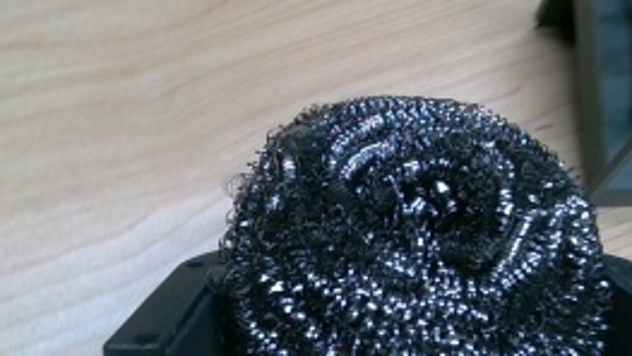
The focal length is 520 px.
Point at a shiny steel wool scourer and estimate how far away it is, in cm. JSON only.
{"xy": [416, 287], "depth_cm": 7.4}
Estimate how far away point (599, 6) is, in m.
0.19
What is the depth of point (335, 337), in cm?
7.3
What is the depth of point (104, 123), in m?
0.20
